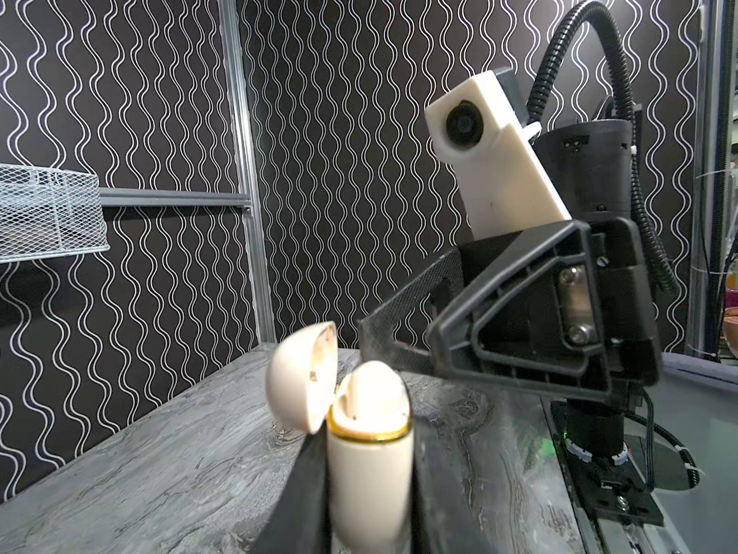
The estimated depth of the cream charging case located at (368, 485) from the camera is 6.9 cm.
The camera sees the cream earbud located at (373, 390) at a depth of 7.9 cm.
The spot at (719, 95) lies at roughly 49.2 cm from the camera.
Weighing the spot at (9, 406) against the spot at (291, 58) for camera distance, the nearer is the spot at (9, 406).
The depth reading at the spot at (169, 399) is 70.3 cm.
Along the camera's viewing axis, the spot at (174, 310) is 71.8 cm out.
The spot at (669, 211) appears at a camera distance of 56.7 cm.
